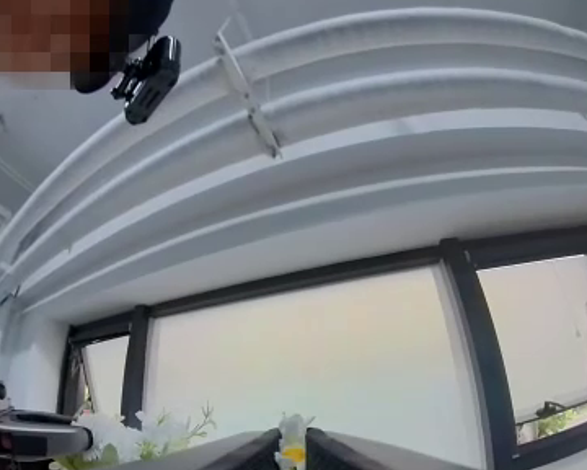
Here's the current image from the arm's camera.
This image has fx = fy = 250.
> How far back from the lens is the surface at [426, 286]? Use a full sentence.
In this image, the depth of the surface at [426, 286] is roughly 95.1 cm.
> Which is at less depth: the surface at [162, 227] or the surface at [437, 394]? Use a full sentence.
Out of the surface at [162, 227] and the surface at [437, 394], closest to the camera is the surface at [437, 394].
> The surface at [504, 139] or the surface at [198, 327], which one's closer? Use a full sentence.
In the depth comparison of the surface at [198, 327] and the surface at [504, 139], the closer one is the surface at [504, 139].
